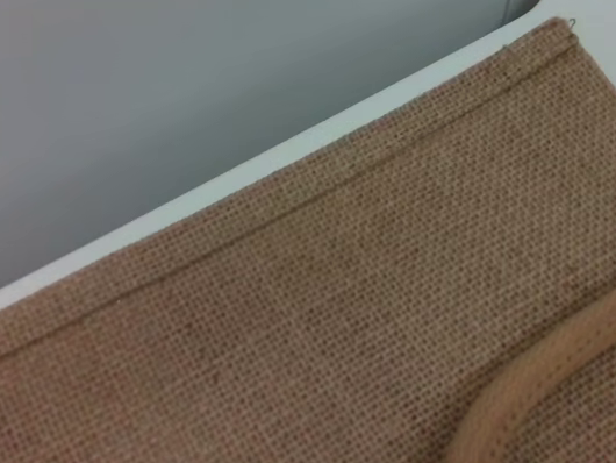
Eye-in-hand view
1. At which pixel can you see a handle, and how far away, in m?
(531, 375), 0.205 metres
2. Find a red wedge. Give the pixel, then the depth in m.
I can't answer that: there isn't a red wedge in the photo.
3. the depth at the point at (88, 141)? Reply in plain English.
The distance between the lens and the point at (88, 141) is 0.281 metres.
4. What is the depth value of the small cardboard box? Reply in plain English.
I don't see any small cardboard box in this image.
